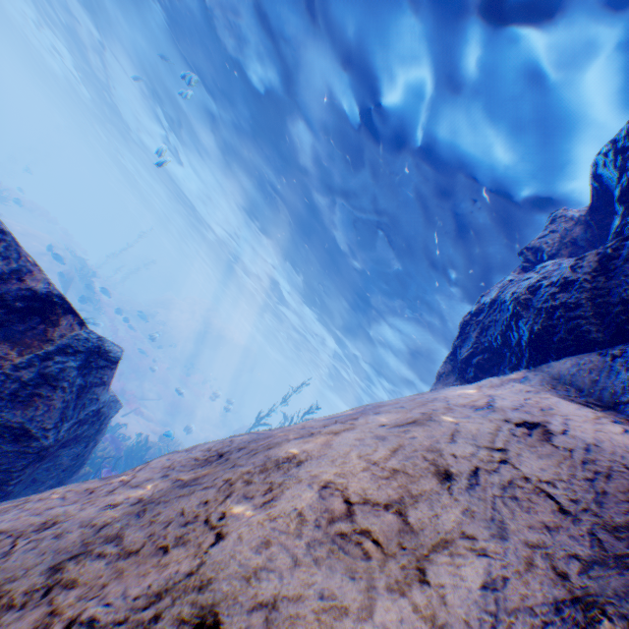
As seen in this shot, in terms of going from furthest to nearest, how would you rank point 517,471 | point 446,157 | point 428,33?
point 446,157, point 428,33, point 517,471

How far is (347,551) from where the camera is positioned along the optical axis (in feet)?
4.78

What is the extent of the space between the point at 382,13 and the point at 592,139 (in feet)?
14.5

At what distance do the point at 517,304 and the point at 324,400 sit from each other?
48760mm

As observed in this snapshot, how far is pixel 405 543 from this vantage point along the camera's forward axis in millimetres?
1498

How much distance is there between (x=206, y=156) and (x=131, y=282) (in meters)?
43.6

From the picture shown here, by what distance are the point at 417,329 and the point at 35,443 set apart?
12.4m

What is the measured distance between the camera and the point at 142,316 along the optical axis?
19641 millimetres

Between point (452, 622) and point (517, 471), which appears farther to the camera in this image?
point (517, 471)

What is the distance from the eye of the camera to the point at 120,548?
1.68 metres

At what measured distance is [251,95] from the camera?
10.8m

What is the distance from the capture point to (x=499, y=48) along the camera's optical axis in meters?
5.11

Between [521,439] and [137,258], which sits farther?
[137,258]

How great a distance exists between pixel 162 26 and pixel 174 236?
41.0m

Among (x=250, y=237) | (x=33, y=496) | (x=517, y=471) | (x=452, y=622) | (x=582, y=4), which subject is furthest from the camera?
(x=250, y=237)

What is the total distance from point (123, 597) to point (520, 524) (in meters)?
1.90

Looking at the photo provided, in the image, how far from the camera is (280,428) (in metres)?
3.21

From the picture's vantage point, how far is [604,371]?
2.68 m

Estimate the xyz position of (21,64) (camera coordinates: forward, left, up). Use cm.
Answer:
(4503, 4201, 3581)

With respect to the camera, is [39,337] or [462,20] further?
[462,20]

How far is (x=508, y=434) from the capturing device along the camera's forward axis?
2.09 metres

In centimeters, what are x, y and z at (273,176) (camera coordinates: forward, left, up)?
(1339, 174, 588)

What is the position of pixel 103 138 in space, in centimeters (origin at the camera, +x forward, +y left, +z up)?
(3662, 2455, 2054)
